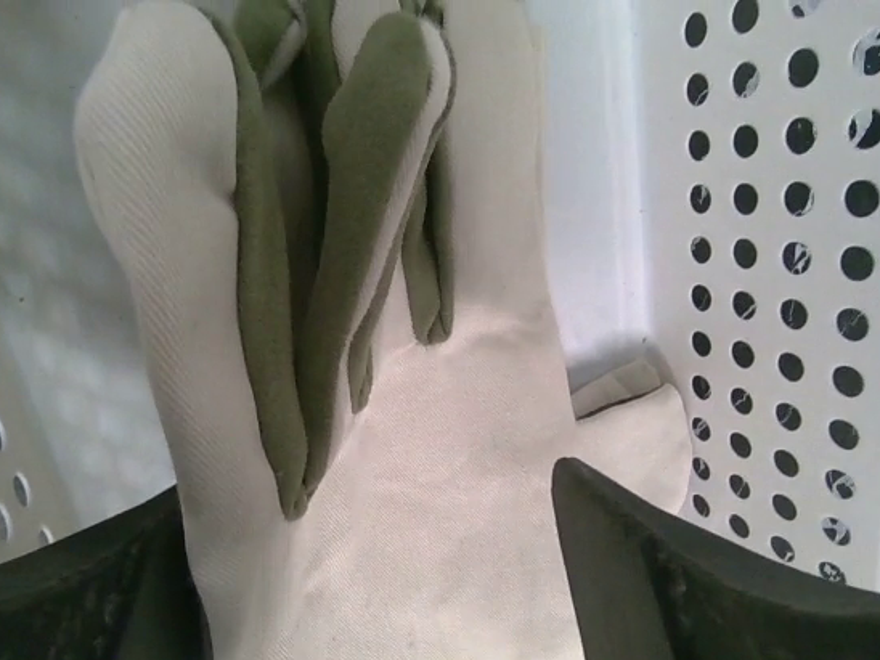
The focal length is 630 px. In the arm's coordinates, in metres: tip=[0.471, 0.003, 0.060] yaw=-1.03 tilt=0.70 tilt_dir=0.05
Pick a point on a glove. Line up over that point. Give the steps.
Glove: at (368, 421)
Spot straight below the gripper: (370, 440)
Offset right in the picture: about -0.001 m
Offset up in the picture: about 0.005 m
Picture right, in the arm's axes = (cos(yaw), sin(yaw)) = (cos(-1.03), sin(-1.03)) = (0.515, -0.857)
Picture up, in the arm's axes = (-sin(yaw), cos(yaw)) = (0.857, 0.515)
Move = offset right * picture right + offset up * picture up = -0.001 * (0.515, -0.857) + 0.005 * (0.857, 0.515) = (0.004, 0.003) m
New position = tip + move = (0.471, 0.003) + (0.004, 0.003) = (0.475, 0.006) m
Length of the move = sqrt(0.004^2 + 0.003^2) = 0.005 m
Lined up before moving (within 0.02 m)? 0.005 < 0.02, so yes
